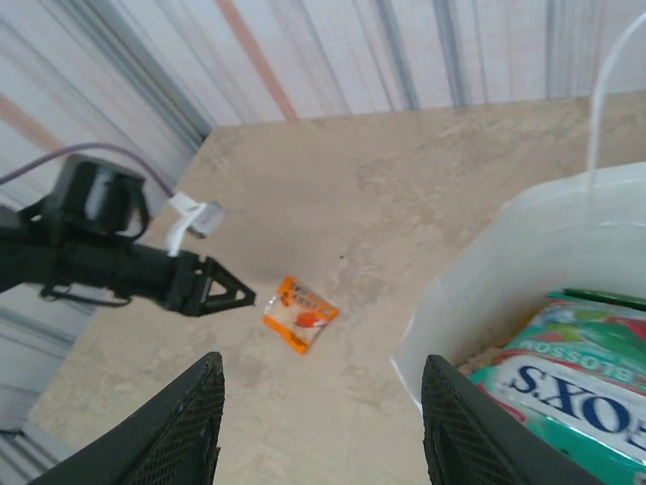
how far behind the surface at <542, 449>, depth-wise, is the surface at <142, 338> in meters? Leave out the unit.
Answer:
0.618
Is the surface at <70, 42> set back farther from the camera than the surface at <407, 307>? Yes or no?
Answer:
Yes.
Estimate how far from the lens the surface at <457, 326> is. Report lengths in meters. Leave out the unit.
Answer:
0.270
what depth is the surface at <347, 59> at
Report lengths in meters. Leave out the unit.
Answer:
0.670
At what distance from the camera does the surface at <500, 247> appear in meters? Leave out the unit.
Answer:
0.257
